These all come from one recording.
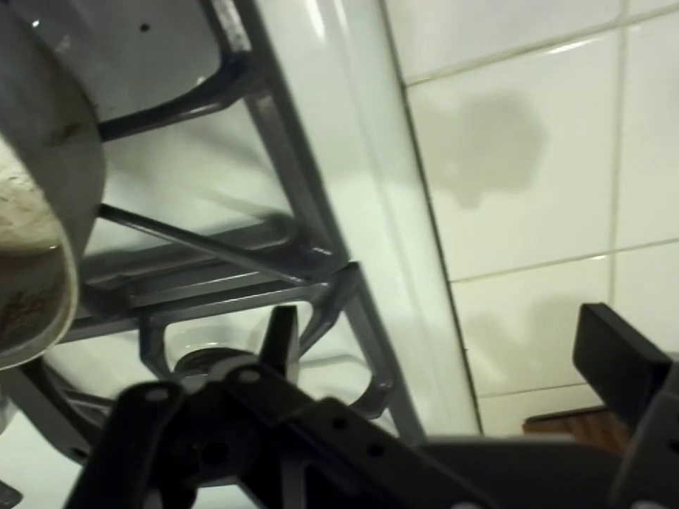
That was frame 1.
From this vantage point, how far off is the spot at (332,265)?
27.0 centimetres
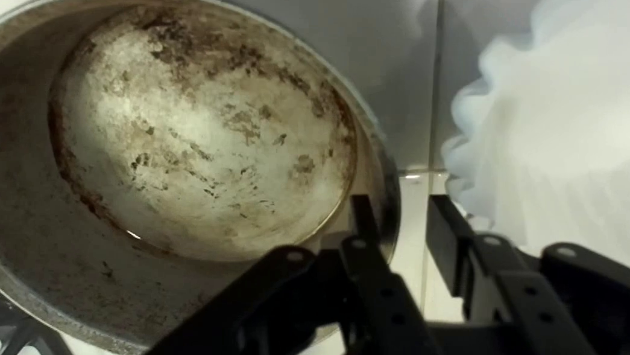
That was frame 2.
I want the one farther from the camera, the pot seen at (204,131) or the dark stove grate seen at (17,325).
the dark stove grate
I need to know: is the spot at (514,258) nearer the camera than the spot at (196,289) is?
yes
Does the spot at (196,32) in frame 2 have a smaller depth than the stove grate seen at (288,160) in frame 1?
yes
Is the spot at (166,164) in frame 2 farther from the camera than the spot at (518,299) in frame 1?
no
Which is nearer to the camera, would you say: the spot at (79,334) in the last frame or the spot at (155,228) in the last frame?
the spot at (79,334) in the last frame
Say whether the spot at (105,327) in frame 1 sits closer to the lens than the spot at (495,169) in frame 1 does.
no
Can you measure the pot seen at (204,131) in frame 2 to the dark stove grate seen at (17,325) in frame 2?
19.1 centimetres
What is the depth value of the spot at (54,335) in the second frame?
29.7 centimetres
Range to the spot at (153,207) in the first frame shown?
29.0 centimetres
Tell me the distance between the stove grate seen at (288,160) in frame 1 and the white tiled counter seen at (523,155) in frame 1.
10.2 centimetres
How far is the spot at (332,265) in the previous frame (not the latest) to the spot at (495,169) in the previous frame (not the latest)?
9.4 centimetres
